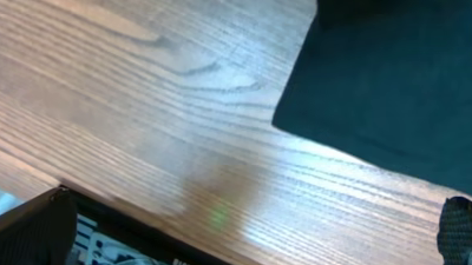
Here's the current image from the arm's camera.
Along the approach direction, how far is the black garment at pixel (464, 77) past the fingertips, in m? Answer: 0.119 m forward.
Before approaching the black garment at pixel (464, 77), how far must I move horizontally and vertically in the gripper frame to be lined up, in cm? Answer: The sideways and vertical offset from the gripper's axis to the black garment at pixel (464, 77) is 11.4 cm right and 2.1 cm down.
